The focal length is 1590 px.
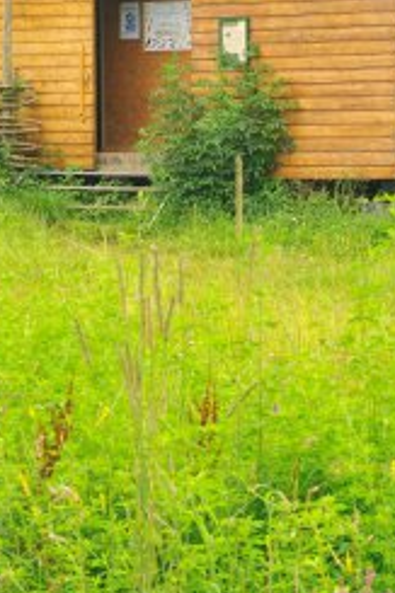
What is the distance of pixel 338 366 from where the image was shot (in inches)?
207

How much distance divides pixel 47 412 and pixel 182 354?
0.57m

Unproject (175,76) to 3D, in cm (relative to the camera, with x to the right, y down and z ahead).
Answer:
(-25, -258, 1892)

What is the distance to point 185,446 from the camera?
4175 mm

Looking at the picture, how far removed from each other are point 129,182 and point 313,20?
3330 mm

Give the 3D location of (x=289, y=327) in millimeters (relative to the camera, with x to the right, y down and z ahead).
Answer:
(388, 133, 6710)

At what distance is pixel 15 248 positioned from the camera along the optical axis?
40.3 ft

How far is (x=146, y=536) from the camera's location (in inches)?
127

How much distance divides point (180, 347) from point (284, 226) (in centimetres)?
1128

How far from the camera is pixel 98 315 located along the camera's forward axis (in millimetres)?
5740

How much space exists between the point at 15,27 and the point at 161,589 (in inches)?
706

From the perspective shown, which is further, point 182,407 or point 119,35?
point 119,35

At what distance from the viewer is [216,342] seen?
4.79 meters

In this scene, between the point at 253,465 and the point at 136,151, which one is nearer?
the point at 253,465

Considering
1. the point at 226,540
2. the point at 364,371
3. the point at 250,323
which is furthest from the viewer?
the point at 250,323

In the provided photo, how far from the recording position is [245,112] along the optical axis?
60.3 feet

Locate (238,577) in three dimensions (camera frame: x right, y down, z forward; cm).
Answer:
(9, 64, 361)

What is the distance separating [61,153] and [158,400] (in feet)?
55.3

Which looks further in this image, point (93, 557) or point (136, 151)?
point (136, 151)

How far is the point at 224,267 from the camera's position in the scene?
12569 mm

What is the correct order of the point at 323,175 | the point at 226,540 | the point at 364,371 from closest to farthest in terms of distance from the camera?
the point at 226,540 < the point at 364,371 < the point at 323,175

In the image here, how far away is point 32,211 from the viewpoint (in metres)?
17.3

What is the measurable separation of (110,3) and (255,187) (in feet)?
14.0
